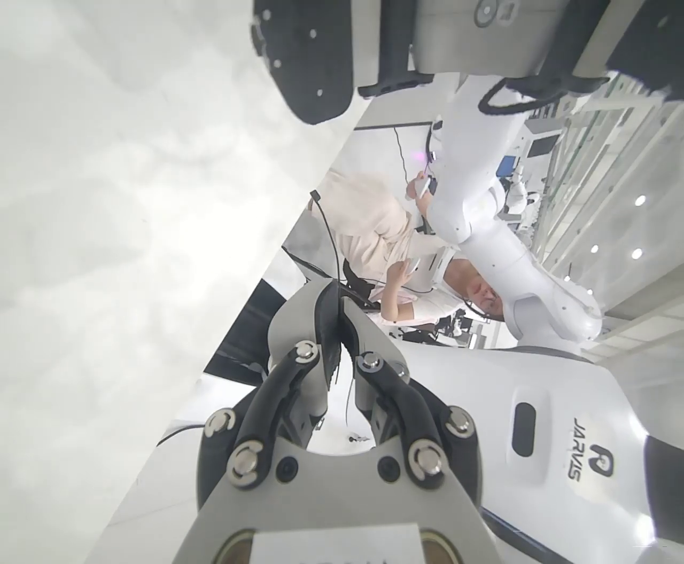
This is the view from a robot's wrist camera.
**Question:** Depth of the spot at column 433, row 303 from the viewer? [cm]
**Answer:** Close to 93.7 centimetres.

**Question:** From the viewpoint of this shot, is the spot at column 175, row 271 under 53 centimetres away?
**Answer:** yes

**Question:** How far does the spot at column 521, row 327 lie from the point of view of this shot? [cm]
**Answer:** That's 49.3 centimetres.

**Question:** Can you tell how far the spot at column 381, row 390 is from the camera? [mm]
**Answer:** 77 millimetres or so.

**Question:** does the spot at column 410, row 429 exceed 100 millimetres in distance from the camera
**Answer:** no

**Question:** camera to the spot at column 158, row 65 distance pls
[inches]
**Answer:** 7.4 inches or so.

